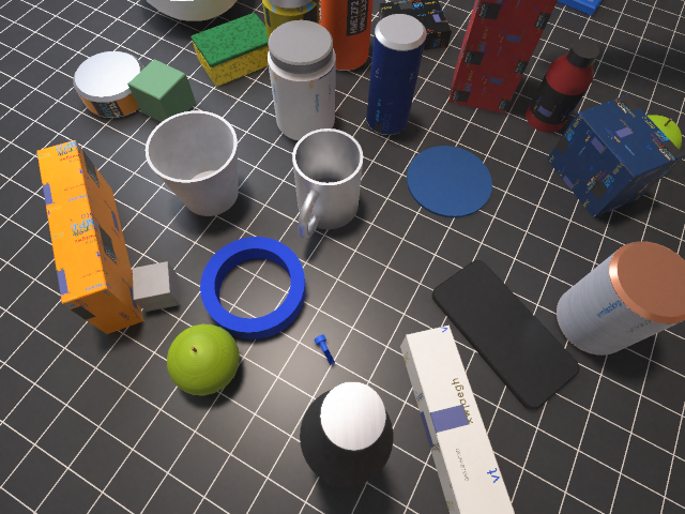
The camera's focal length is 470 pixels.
The depth at the spot at pixel (256, 34) is 603 millimetres.
The distance between the lens and the coaster seen at (448, 181) is 550 millimetres.
From the viewpoint of this photo, the box seen at (612, 155) is 479 millimetres away.
